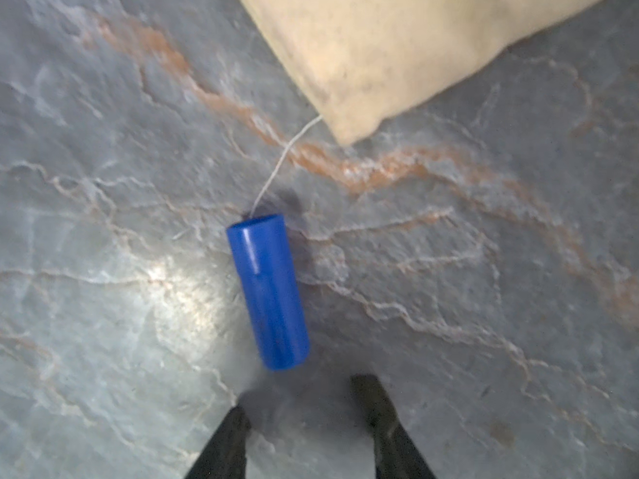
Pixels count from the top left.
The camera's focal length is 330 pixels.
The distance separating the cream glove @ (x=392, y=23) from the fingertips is 97 millimetres.
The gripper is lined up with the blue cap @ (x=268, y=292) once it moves 9 millimetres left and 41 millimetres up.
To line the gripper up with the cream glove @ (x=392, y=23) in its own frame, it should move 18 millimetres right and 94 millimetres up.
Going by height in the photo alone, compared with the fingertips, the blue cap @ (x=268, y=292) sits higher.
